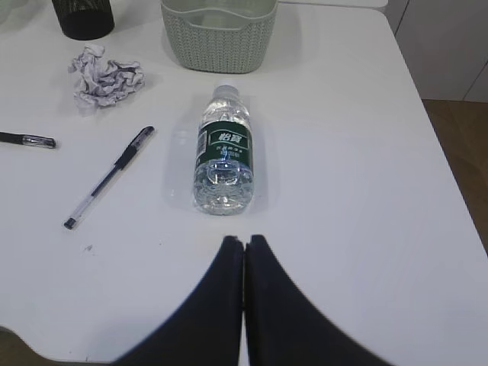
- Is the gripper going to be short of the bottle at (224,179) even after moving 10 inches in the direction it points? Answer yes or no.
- no
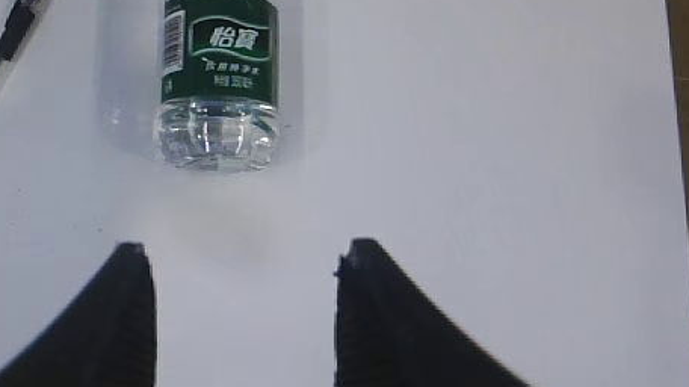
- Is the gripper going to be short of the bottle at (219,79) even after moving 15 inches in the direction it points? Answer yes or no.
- no
